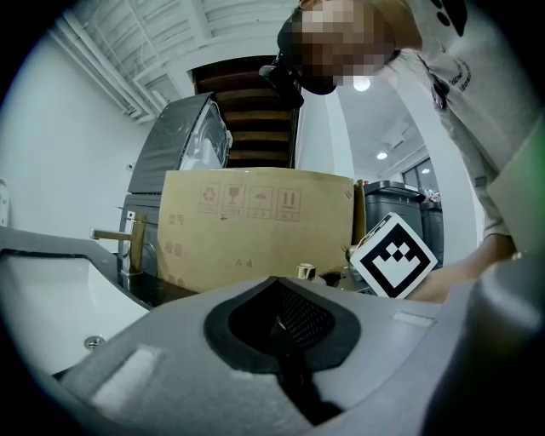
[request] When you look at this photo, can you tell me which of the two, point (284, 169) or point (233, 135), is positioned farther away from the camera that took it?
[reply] point (233, 135)
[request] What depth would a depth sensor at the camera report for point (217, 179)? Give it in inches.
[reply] 10.9 inches
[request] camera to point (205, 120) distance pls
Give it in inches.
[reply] 28.3 inches
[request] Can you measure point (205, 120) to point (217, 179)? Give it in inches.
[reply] 31.9 inches
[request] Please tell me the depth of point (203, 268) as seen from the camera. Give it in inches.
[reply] 10.7 inches
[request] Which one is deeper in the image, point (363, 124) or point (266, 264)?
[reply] point (363, 124)
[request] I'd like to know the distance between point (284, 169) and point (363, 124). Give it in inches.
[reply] 197.1 inches
